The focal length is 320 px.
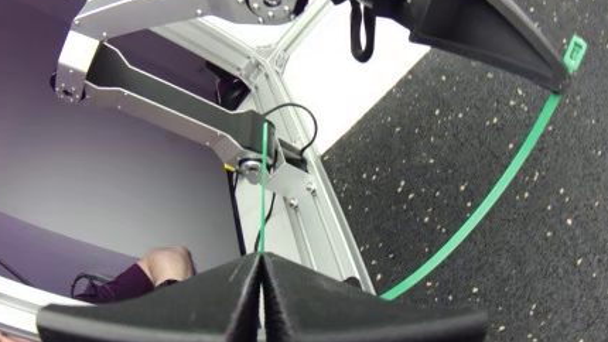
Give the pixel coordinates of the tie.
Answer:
[488, 202]

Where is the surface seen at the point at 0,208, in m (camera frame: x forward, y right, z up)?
(0.891, -1.258, -0.157)

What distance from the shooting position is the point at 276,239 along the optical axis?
0.559 metres

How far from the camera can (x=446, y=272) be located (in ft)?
1.054

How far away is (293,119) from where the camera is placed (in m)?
0.593

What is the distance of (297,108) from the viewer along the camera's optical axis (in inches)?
25.19

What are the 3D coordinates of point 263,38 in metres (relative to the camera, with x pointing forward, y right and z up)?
(0.751, -0.094, 0.330)

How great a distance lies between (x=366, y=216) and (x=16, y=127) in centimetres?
165.0

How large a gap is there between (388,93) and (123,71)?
1.215 ft

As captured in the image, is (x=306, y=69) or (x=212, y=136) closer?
(x=212, y=136)

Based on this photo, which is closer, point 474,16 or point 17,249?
point 474,16

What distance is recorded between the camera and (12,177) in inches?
39.01

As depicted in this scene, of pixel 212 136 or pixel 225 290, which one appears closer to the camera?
pixel 225 290

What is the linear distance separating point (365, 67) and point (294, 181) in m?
0.243

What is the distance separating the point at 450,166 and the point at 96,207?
1.485 meters

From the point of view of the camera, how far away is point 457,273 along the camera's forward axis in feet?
1.021

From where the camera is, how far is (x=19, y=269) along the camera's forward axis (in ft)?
2.751

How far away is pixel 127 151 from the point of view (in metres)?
1.602
